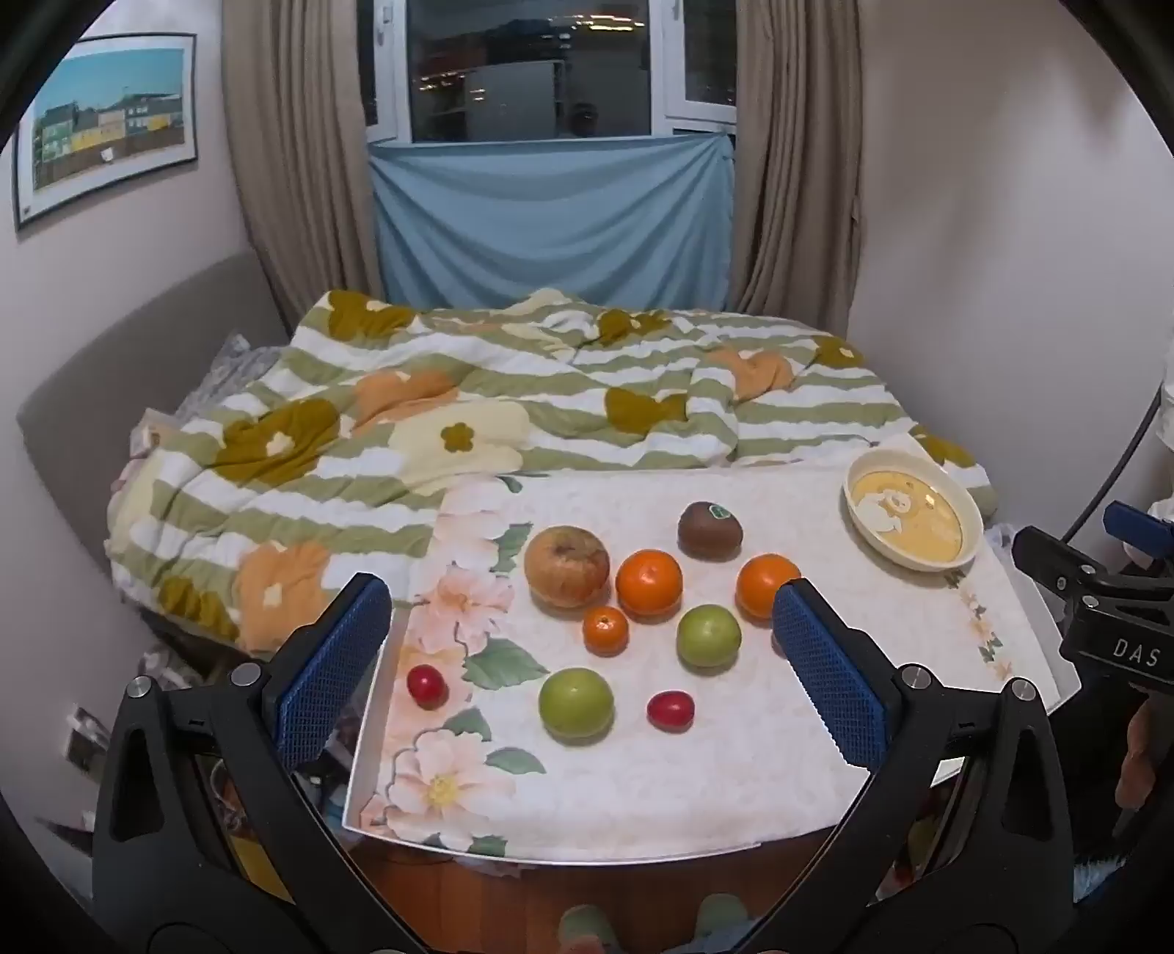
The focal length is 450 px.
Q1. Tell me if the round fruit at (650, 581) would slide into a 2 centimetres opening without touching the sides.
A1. No

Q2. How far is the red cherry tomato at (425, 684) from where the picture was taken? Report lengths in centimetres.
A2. 29.6 centimetres

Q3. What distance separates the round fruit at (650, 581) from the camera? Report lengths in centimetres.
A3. 35.4 centimetres

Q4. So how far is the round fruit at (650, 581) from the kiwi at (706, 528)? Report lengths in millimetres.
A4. 85 millimetres

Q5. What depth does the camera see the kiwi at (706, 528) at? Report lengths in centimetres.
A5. 40.3 centimetres

